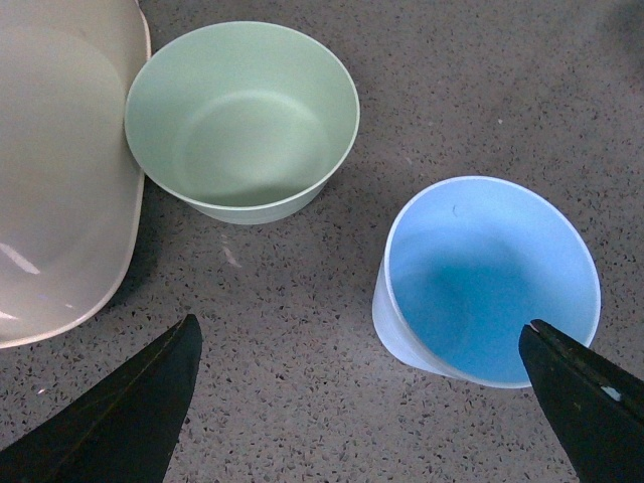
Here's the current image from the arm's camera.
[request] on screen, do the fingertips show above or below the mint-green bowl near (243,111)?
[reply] below
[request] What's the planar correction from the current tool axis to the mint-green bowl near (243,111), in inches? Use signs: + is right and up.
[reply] [-2.3, +0.6]
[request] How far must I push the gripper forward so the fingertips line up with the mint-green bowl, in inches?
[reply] 7.5
